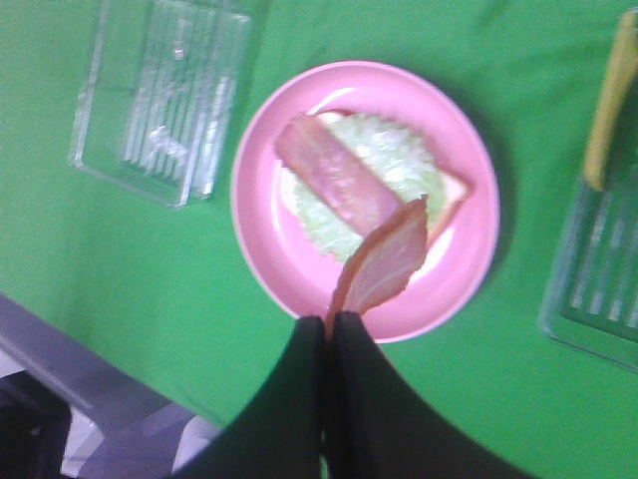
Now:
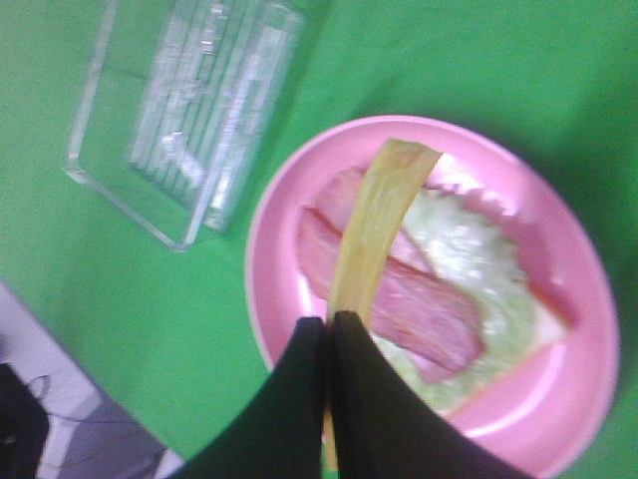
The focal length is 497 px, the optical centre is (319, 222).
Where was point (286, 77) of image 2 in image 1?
[243, 64]
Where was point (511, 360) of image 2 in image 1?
[435, 220]
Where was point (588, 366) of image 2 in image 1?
[486, 209]
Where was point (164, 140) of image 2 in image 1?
[152, 134]
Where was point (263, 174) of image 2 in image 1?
[235, 141]
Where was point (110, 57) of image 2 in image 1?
[99, 79]
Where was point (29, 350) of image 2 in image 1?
hidden
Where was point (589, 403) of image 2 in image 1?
[490, 231]
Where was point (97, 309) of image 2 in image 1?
[107, 294]
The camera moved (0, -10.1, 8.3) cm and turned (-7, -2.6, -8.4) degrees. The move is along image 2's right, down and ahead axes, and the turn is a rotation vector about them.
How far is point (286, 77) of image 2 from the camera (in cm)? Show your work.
In image 1: (243, 64)
Lens distortion: small
Without the rotation = (243, 64) rotated by (7, 2.6, 8.4) degrees = (292, -13)
Disparity in y = -13 - 77 = -90 px
Pixels from centre = -13 - 222 = -235 px
Depth = (focal length × move down - pixels from centre × move ahead) / disparity = (497 × (-10.1) - (-235) × 8.3) / (-90) = (-5019.7 - (-1950.5)) / (-90) = -3069.2 / (-90) = 34.1 cm
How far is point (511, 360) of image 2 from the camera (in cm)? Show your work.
In image 1: (435, 220)
Lens distortion: small
Without the rotation = (435, 220) rotated by (7, 2.6, 8.4) degrees = (463, 178)
Disparity in y = 178 - 360 = -182 px
Pixels from centre = 178 - 222 = -44 px
Depth = (focal length × move down - pixels from centre × move ahead) / disparity = (497 × (-10.1) - (-44) × 8.3) / (-182) = (-5019.7 - (-365.2)) / (-182) = -4654.5 / (-182) = 25.6 cm
